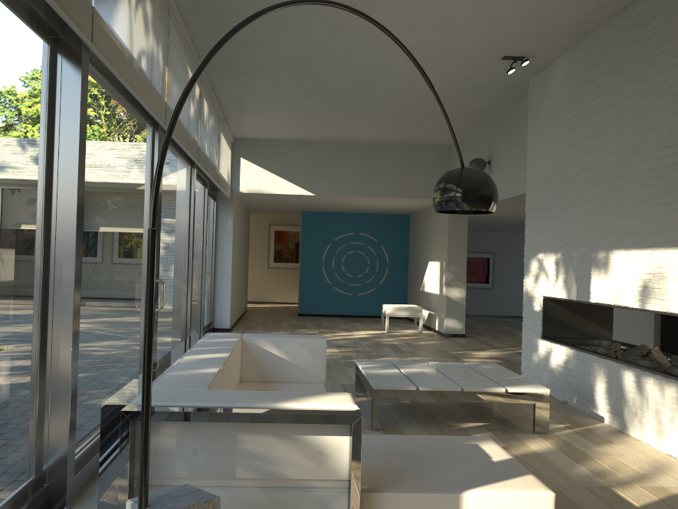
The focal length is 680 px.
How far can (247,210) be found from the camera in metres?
14.4

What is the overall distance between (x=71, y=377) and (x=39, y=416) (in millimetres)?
213

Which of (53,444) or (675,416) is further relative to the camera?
(675,416)

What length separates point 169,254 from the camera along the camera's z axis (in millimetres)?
5695

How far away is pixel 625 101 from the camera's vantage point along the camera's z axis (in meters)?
4.95

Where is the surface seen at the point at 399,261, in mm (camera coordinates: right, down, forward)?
(1272, 136, 14341)

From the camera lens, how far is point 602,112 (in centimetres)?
531

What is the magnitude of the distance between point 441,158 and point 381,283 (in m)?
4.07

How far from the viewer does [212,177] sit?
812 centimetres

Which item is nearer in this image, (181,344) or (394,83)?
(181,344)

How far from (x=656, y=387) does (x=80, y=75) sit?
3.88m

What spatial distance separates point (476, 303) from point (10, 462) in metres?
13.6

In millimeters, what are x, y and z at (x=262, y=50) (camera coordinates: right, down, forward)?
(-699, -1863, 6175)

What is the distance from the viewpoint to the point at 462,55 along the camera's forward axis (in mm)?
6204

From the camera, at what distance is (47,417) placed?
9.81 ft

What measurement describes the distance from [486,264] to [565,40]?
400 inches

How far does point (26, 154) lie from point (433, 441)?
2092 millimetres

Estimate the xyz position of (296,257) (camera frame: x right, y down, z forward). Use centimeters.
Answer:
(-114, 7, 1799)

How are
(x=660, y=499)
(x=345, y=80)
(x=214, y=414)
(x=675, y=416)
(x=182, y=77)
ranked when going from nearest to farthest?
(x=214, y=414)
(x=660, y=499)
(x=675, y=416)
(x=182, y=77)
(x=345, y=80)

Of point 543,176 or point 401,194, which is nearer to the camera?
point 543,176

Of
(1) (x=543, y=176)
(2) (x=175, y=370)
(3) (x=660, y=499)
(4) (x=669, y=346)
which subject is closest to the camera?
(2) (x=175, y=370)

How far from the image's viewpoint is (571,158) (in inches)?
231

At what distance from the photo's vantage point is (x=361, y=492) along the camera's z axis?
7.52ft
